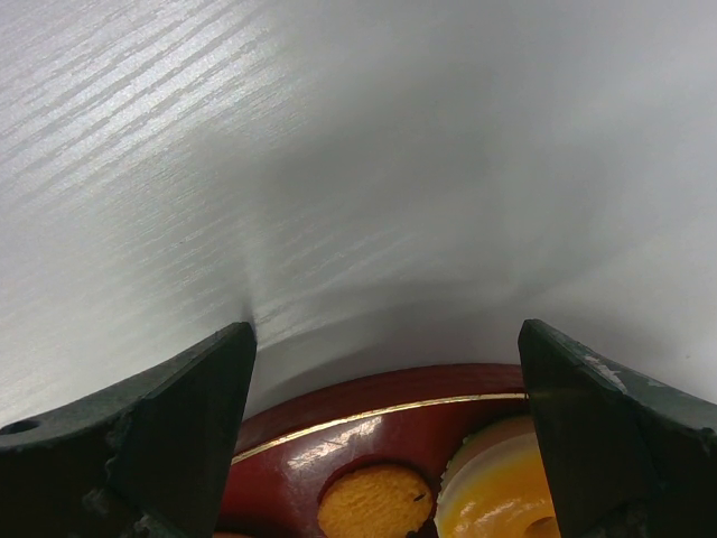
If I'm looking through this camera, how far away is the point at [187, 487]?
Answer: 102 mm
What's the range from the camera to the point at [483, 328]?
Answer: 161 mm
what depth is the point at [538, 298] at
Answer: 158 mm
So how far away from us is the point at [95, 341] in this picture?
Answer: 150 mm
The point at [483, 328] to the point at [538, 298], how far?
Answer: 21 mm
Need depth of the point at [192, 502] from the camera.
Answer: 104 mm
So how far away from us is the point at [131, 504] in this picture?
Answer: 81 mm
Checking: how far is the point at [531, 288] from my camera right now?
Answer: 156 mm
